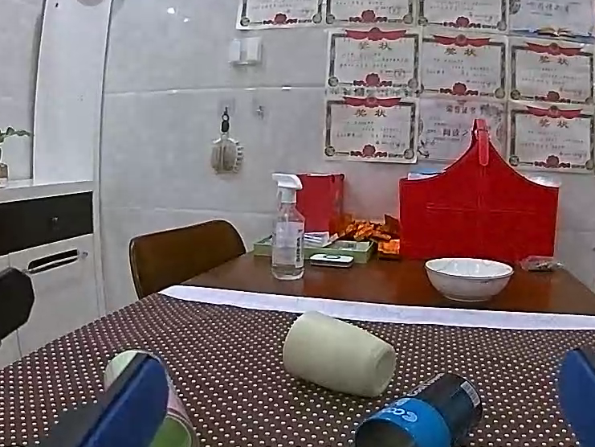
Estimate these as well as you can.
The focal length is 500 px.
Which word wrongly describes where the blue cup located at x=418, y=432 is relative to the spray bottle located at x=287, y=241, left or right?
left
If a bug swapped left and right in a detector, which object would it wrongly call the right one, the blue cup located at x=418, y=432 or the spray bottle located at x=287, y=241?
the spray bottle
